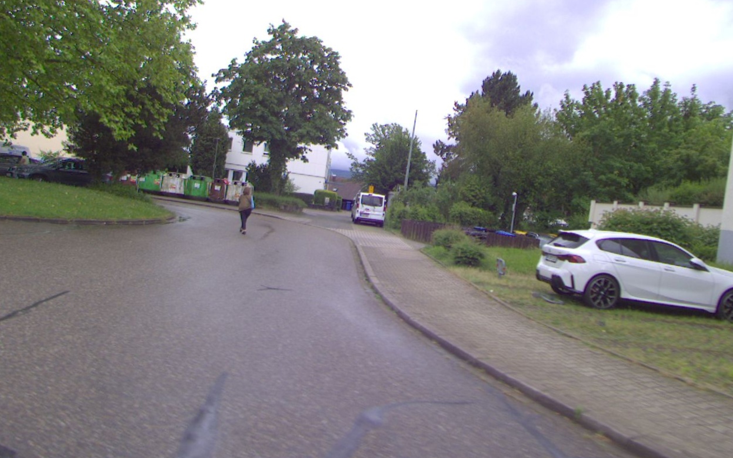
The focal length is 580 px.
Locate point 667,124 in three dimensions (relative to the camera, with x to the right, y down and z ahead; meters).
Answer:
(21.08, -7.03, 40.31)

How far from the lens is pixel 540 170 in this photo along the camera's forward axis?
128 ft

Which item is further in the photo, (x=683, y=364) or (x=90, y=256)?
(x=90, y=256)

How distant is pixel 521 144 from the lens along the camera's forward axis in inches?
1600

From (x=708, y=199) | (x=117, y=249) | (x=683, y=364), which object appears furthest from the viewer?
(x=708, y=199)

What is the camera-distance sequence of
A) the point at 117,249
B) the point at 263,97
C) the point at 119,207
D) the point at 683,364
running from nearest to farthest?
the point at 683,364 → the point at 117,249 → the point at 119,207 → the point at 263,97

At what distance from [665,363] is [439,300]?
162 inches

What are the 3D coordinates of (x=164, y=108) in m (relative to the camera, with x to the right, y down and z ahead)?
(-8.63, -4.97, 24.68)

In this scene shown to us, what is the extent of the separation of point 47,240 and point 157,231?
197 inches

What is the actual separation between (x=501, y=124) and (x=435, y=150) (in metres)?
22.2

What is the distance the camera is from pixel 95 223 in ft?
53.8

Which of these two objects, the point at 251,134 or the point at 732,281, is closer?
the point at 732,281

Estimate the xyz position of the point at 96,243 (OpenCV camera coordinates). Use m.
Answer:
(-5.78, 0.30, 12.50)

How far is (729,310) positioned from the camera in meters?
11.2

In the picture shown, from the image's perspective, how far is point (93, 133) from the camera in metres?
23.4

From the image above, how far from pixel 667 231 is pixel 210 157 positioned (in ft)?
154

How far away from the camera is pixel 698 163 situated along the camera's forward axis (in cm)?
3625

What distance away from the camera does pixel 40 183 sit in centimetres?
2143

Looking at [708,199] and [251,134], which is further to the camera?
[251,134]

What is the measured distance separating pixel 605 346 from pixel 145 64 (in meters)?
21.8

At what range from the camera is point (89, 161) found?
24.3 meters

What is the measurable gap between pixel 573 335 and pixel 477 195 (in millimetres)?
30542

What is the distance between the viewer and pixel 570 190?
1641 inches
